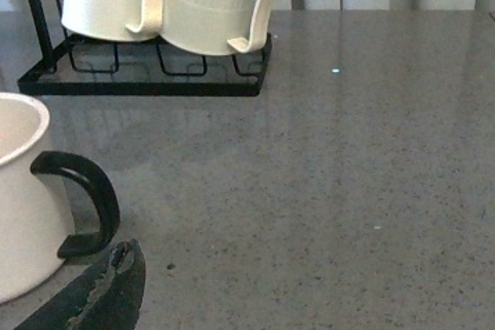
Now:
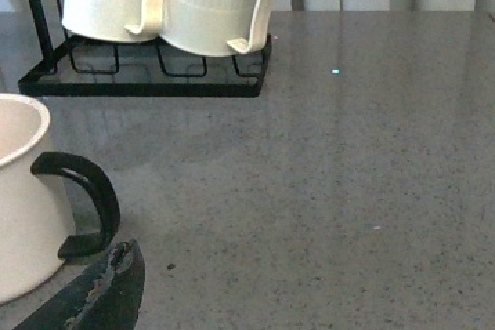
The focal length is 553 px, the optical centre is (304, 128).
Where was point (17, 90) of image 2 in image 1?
[16, 89]
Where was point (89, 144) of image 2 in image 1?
[88, 143]
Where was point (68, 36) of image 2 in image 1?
[67, 35]
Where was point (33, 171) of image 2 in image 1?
[33, 171]
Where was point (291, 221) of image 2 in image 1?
[291, 221]
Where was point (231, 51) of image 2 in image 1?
[231, 50]
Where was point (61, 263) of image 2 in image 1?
[61, 262]
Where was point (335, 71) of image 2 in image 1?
[335, 70]
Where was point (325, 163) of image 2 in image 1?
[325, 162]
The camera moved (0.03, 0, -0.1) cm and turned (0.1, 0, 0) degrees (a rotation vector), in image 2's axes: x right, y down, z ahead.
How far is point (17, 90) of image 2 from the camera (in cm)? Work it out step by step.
In image 1: (16, 89)
Lens distortion: small
Without the rotation = (16, 89) rotated by (-0.1, 0, 0) degrees = (16, 90)
Disparity in x = 16 - 17 = -1 px, too small to triangulate
Depth: about 52.7 cm
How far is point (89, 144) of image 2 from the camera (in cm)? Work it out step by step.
In image 1: (88, 143)
Lens distortion: small
Without the rotation = (88, 143) rotated by (-0.1, 0, 0) degrees = (88, 144)
Disparity in x = 88 - 89 = -1 px, too small to triangulate
Depth: about 43.4 cm
